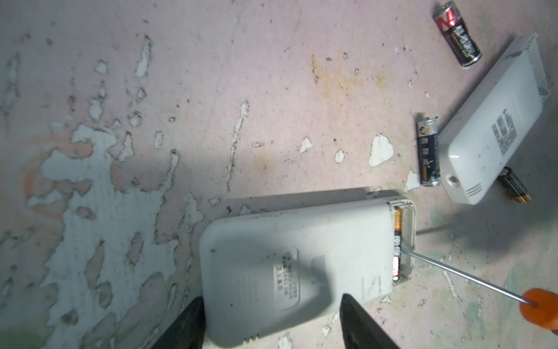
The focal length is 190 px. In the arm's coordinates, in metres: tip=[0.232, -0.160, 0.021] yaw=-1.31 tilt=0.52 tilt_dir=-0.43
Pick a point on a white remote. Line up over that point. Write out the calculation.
White remote: at (287, 256)
Going straight down, the gripper lands at: (269, 304)
Offset right in the image ≈ 0.007 m
Offset up in the image ≈ 0.022 m
Image right, in the arm's axes = (cos(yaw), sin(yaw)) = (cos(-1.31), sin(-1.31)) = (0.258, -0.966)
Image up, in the arm's axes = (-sin(yaw), cos(yaw)) = (0.966, 0.258)
Move = offset right * image right + offset up * image up = 0.007 * (0.258, -0.966) + 0.022 * (0.966, 0.258) = (0.023, -0.001) m
Goal = tip + move = (0.232, -0.160) + (0.023, -0.001) = (0.255, -0.161) m
Distance to move = sqrt(0.023^2 + (-0.001)^2) = 0.023 m
Lined up already (within 0.02 m)? 0.023 >= 0.02, so no
